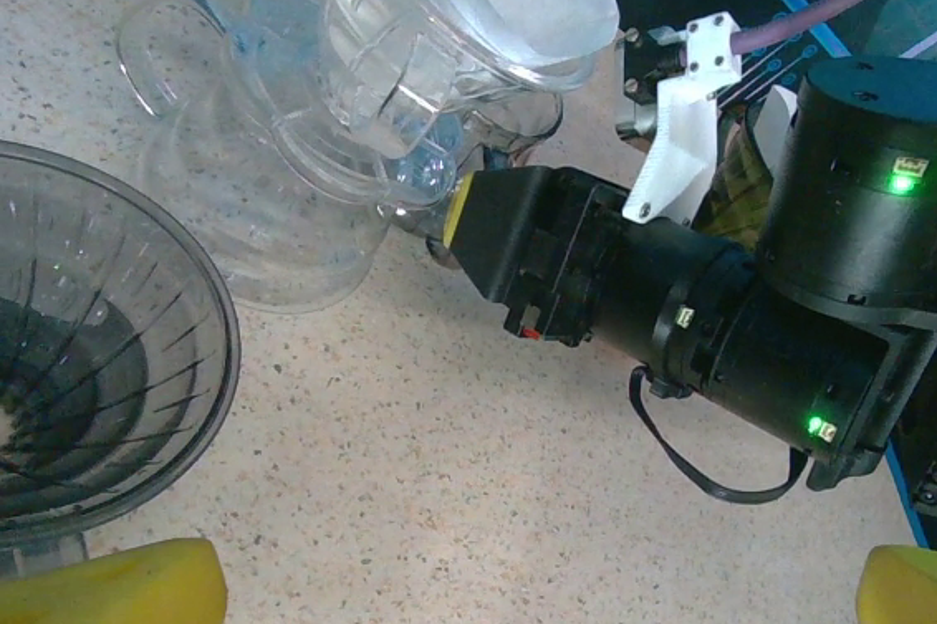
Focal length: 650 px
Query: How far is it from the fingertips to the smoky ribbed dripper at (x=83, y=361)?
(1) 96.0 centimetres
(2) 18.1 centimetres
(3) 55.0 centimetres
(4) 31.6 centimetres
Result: 2
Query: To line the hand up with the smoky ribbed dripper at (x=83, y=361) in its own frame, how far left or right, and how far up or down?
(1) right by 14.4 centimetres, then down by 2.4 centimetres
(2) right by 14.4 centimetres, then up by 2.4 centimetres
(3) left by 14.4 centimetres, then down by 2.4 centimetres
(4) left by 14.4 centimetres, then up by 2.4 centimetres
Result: 3
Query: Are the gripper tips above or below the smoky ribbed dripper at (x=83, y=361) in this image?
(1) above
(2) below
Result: 2
